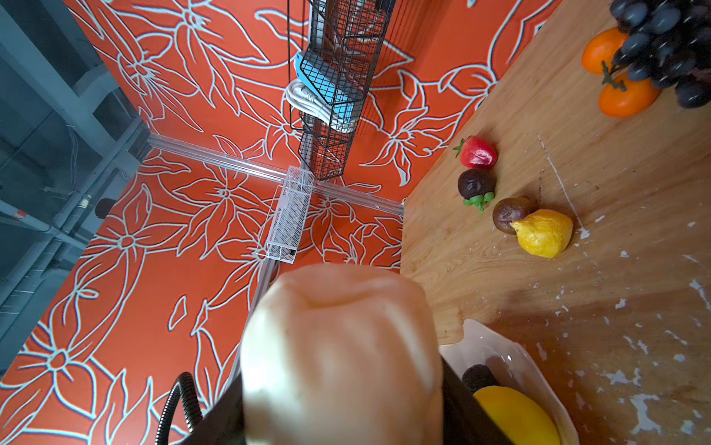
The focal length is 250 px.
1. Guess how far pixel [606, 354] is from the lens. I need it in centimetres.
24.0 cm
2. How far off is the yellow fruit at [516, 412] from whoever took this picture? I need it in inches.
9.6 in
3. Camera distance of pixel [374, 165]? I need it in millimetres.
819 mm
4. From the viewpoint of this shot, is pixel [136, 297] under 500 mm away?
No
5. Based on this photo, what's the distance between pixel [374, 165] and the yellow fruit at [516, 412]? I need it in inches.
26.3 in
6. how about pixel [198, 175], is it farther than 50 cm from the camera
Yes
